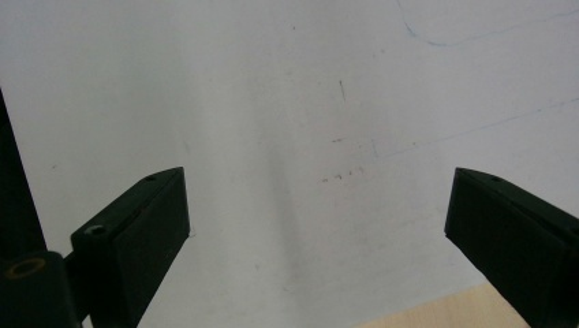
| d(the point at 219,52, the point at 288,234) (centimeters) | 14.5 |
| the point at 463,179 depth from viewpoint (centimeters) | 8.9 |
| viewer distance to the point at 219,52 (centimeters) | 21.9 |
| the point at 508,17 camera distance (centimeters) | 24.1 |
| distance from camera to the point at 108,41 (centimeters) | 21.2 |
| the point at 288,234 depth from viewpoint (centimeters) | 22.2 |
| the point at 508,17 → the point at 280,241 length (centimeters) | 25.8 |
